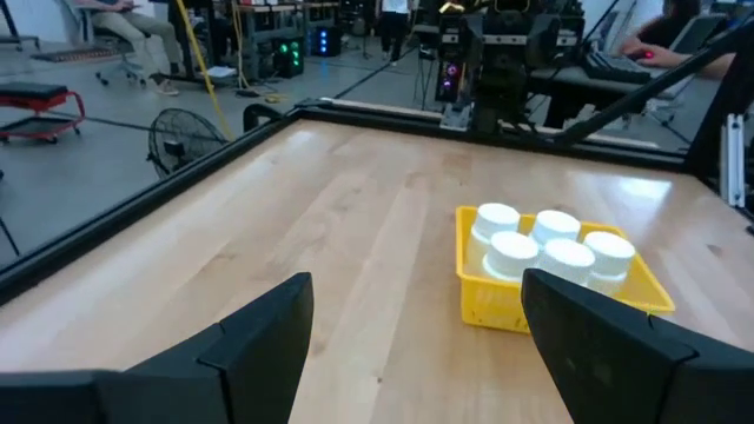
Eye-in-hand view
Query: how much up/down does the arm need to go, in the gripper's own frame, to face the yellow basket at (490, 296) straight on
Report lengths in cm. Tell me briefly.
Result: Around 10.2 cm down, I think.
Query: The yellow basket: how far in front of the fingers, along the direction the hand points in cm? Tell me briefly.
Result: Looks like 15.7 cm.
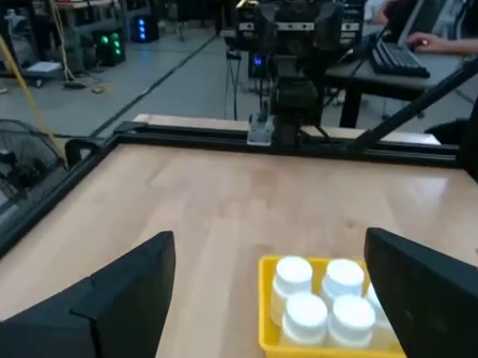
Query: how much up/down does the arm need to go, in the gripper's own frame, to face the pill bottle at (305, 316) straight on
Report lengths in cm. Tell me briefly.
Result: Around 16.0 cm down, I think.
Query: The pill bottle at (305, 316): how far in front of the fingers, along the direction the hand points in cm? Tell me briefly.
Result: Looks like 14.7 cm.
